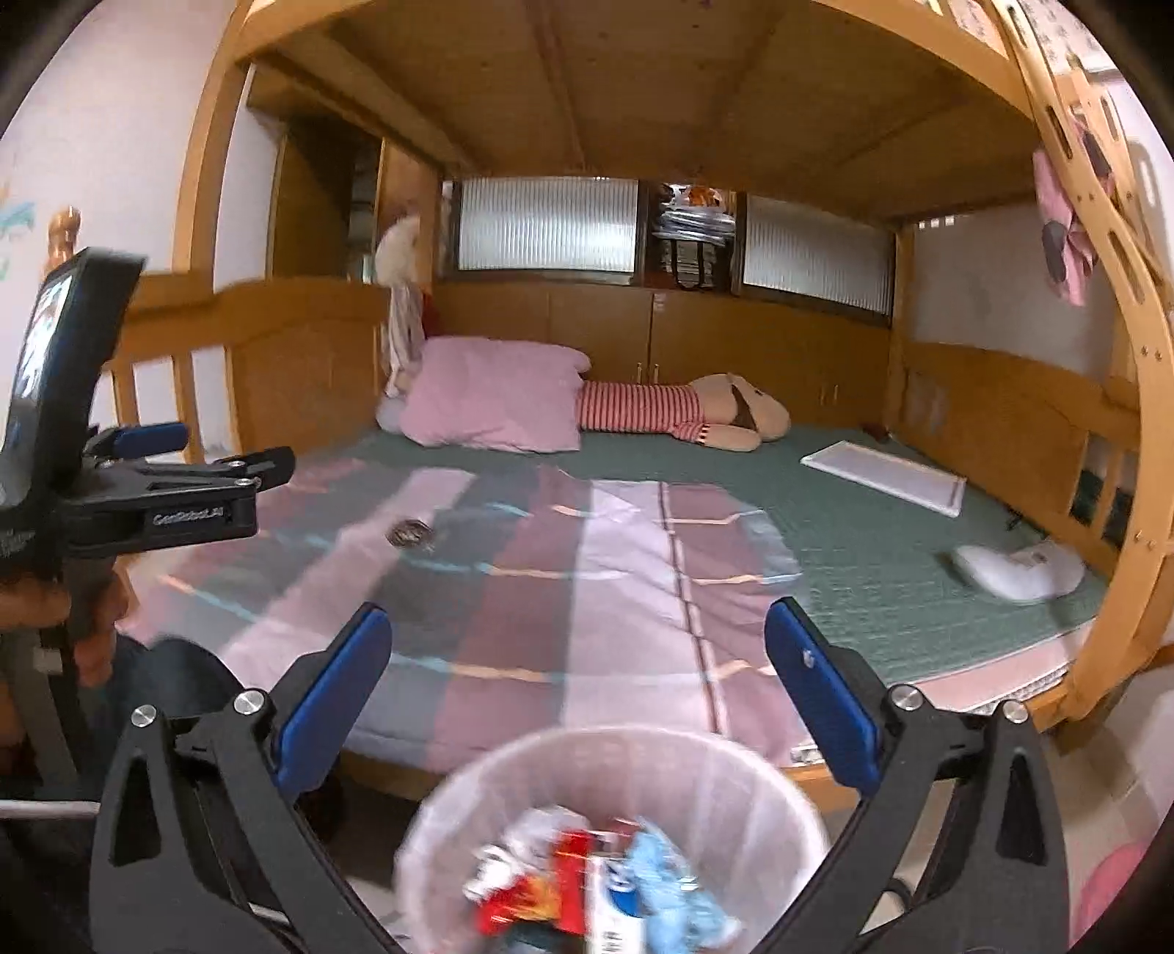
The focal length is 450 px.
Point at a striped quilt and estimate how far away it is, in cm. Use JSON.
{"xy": [556, 597], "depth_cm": 58.0}
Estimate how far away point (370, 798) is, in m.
0.372
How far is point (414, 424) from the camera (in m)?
1.166
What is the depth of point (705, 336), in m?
1.615
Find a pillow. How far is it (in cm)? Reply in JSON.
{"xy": [478, 392], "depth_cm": 122.2}
